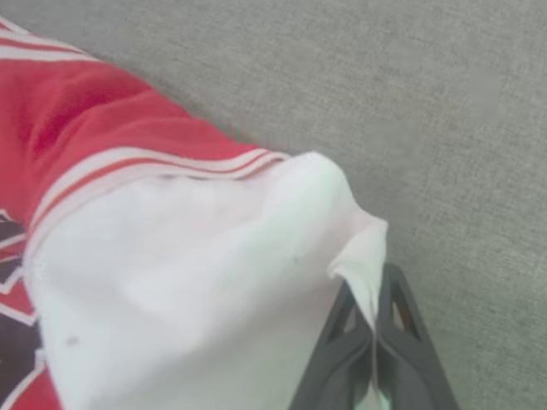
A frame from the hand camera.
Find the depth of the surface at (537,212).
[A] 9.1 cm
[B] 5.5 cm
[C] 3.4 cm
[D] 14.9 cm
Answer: D
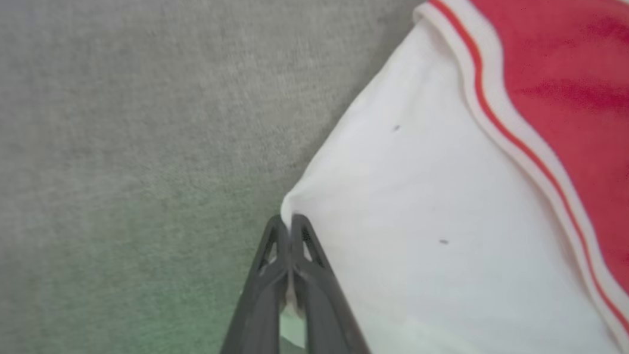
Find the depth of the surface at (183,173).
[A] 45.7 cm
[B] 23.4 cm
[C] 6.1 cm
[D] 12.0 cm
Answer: D
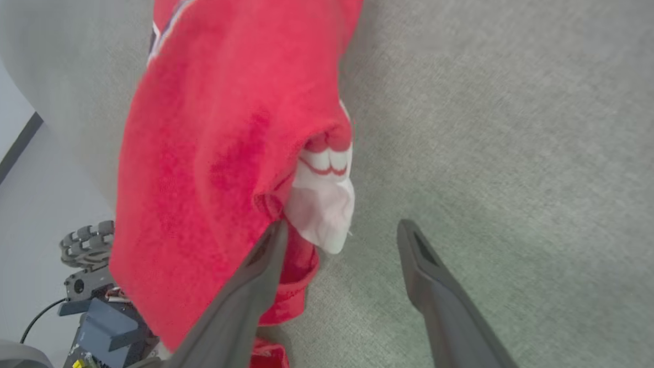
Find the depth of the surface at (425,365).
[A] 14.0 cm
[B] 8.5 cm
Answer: A
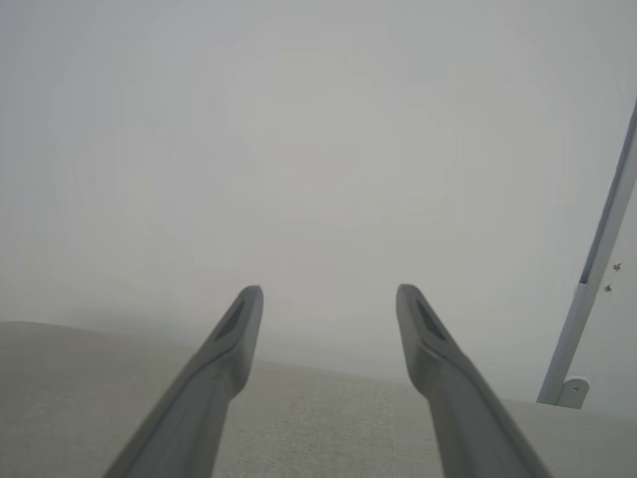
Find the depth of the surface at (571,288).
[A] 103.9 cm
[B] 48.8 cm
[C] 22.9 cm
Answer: B
